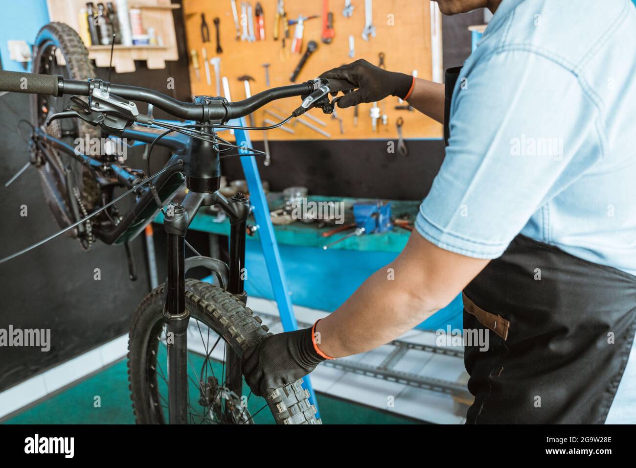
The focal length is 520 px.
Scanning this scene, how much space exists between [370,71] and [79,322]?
7.43 feet

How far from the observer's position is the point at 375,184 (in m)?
2.91

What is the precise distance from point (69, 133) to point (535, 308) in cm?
177

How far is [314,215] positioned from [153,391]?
4.53ft

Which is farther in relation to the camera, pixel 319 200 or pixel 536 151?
pixel 319 200

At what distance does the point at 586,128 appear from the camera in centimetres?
67

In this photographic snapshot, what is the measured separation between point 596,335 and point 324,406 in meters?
1.76

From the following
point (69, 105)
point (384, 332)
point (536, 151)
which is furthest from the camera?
point (69, 105)

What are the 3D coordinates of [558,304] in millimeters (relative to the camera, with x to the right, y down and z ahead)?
(387, 113, 836)

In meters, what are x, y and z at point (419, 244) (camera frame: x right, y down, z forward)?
(0.14, 0.01, 0.71)

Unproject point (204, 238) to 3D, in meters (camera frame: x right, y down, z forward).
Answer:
(-0.78, 0.03, 3.55)

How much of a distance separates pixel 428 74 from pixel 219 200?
1629mm

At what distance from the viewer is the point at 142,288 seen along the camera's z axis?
10.3ft

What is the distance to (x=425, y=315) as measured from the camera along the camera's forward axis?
2.48 ft

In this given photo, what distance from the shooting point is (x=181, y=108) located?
0.91m

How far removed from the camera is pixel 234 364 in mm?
1380

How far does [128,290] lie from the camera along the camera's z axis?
3.05 m

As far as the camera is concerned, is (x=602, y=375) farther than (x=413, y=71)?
No

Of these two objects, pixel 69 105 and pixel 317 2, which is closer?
pixel 69 105

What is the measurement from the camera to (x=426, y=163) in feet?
8.82

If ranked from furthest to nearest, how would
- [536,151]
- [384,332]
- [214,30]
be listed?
1. [214,30]
2. [384,332]
3. [536,151]

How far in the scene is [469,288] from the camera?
969mm

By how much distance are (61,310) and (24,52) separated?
1.28m
